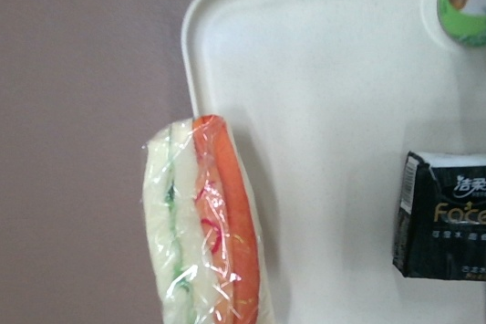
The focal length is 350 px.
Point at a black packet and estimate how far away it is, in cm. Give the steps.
Location: (449, 190)
Opposite edges: (440, 279), (458, 155)
Size in pixels = √((458 − 440)² + (279 − 155)²) = 125 px
Real size ≈ 7.2 cm
Depth = focal length × real size / size in pixels = 350 × 7.2 / 125 = 20.2 cm
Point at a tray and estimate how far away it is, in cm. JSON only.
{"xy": [334, 77], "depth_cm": 21.0}
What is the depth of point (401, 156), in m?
0.22
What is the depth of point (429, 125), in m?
0.21
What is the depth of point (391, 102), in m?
0.21
